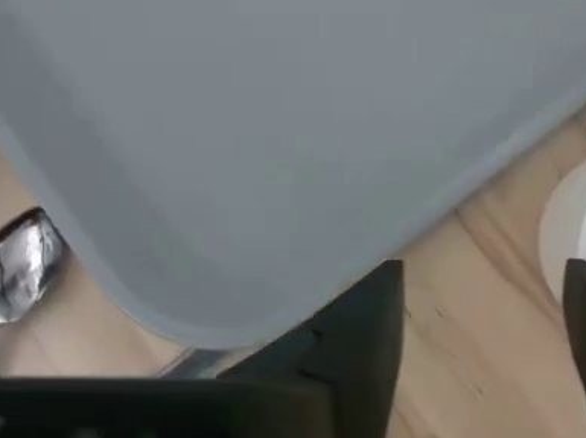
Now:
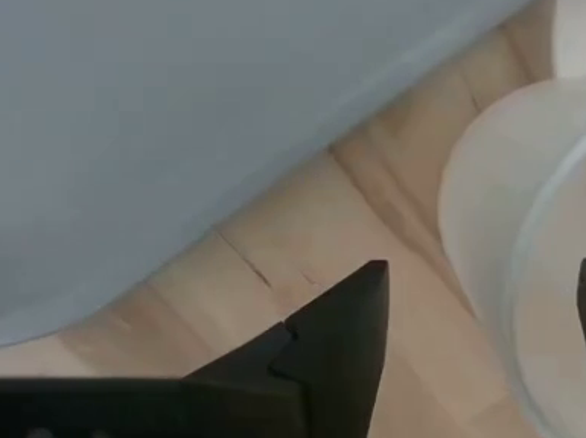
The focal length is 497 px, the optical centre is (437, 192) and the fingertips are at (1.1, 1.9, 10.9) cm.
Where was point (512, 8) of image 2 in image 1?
[580, 102]
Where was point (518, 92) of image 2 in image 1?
out of view
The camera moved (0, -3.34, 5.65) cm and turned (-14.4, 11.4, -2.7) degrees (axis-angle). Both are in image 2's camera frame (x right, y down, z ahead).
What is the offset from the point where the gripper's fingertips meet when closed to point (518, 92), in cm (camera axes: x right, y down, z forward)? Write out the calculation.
Same point in image 1: out of view, so can't triangulate
Depth: about 16.0 cm
Right of the camera = (x - centre x) * depth / focal length = (518 - 437) * 16.0 / 497 = 2.6 cm
Down from the camera = (y - centre y) * depth / focal length = (92 - 192) * 16.0 / 497 = -3.2 cm
From the fingertips = (right, down, depth) - fingertips = (2.6, -3.2, 16.0) - (1.1, 1.9, 10.9) = (1.5, -5.1, 5.1) cm
Between the fingers? no
